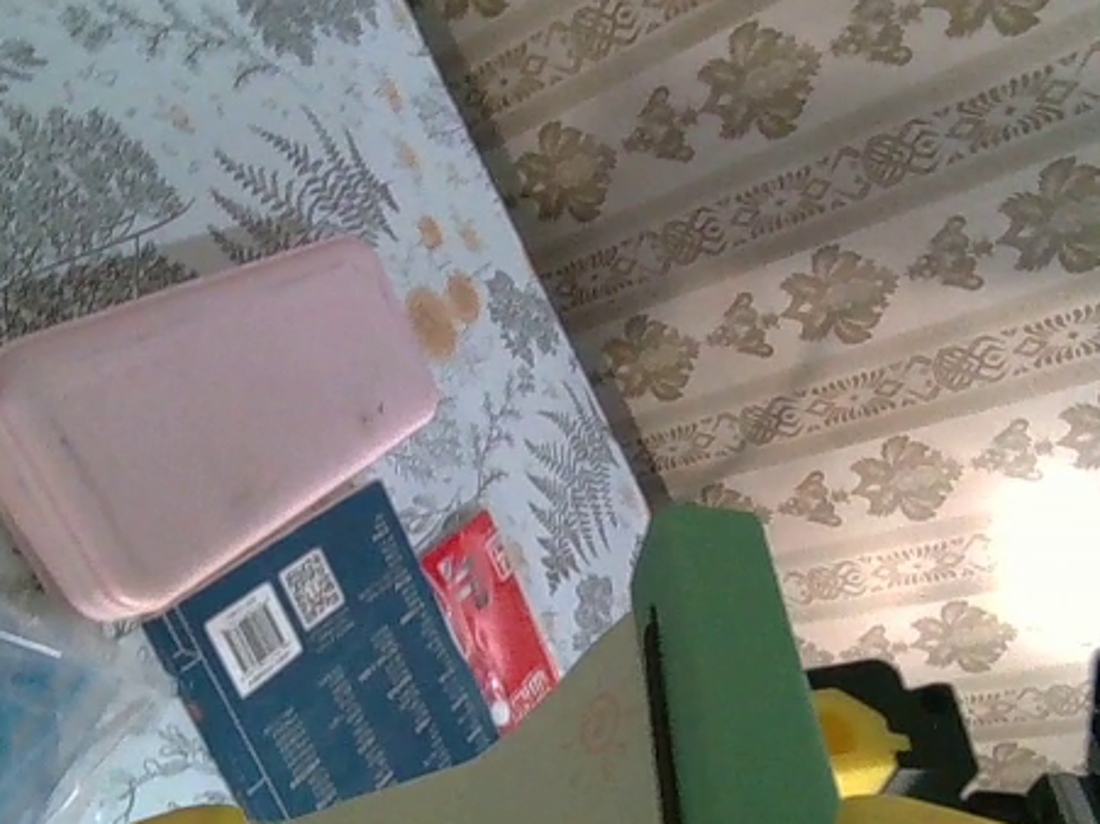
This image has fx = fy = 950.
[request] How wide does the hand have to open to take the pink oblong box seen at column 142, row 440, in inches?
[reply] 3.5 inches.
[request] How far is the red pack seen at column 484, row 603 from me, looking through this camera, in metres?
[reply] 0.469 metres.
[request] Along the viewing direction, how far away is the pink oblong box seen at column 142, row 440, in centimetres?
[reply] 29.5 centimetres.
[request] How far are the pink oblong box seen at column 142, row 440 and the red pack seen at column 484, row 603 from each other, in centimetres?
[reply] 21.2 centimetres.
